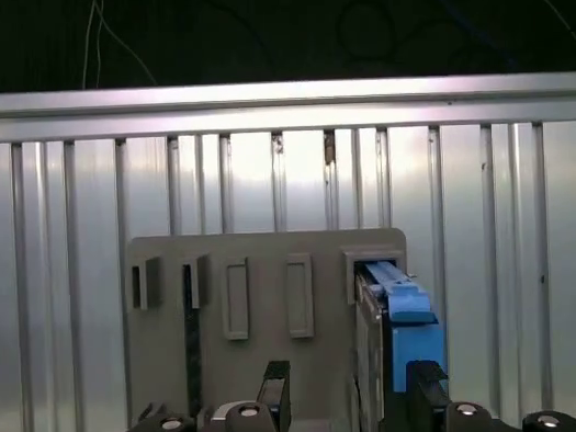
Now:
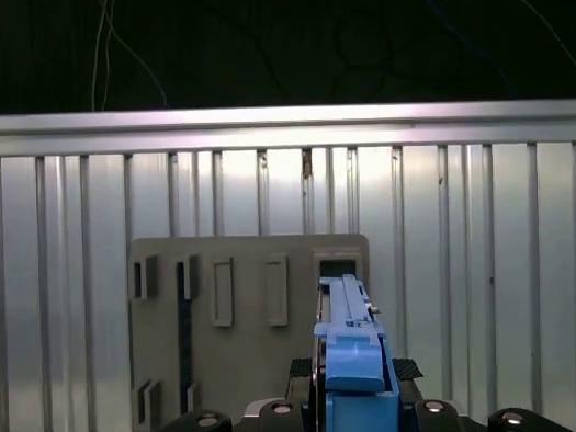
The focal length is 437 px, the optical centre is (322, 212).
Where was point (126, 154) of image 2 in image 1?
[118, 138]
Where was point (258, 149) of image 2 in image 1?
[272, 131]
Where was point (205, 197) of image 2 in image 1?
[212, 189]
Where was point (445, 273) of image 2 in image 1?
[491, 272]
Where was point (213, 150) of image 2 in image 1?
[220, 133]
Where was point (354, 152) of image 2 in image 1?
[384, 134]
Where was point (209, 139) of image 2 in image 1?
[214, 121]
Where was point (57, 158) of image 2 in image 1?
[37, 145]
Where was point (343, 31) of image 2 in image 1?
[346, 21]
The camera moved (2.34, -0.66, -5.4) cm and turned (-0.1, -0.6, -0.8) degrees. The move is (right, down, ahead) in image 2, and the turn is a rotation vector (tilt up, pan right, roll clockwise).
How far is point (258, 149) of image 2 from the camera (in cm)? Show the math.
Same point in image 1: (272, 131)
Lens distortion: small
Corrected for the turn = (272, 131) rotated by (0.1, 0.6, 0.8) degrees = (278, 130)
Shift in x = 278 − 258 = 20 px
Pixels from centre = 278 − 322 = -44 px
Depth = (focal length × move right − pixels from centre × move ahead) / shift = (437 × 2.34 − (-44) × (-5.4)) / 20 = (1022.58 − 237.6) / 20 = 784.98 / 20 = 39.2 cm
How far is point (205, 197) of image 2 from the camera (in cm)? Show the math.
Same point in image 1: (212, 189)
Lens distortion: small
Corrected for the turn = (212, 189) rotated by (0.1, 0.6, 0.8) degrees = (217, 187)
Shift in x = 217 − 205 = 12 px
Pixels from centre = 217 − 322 = -105 px
Depth = (focal length × move right − pixels from centre × move ahead) / shift = (437 × 2.34 − (-105) × (-5.4)) / 12 = (1022.58 − 567) / 12 = 455.58 / 12 = 38.0 cm
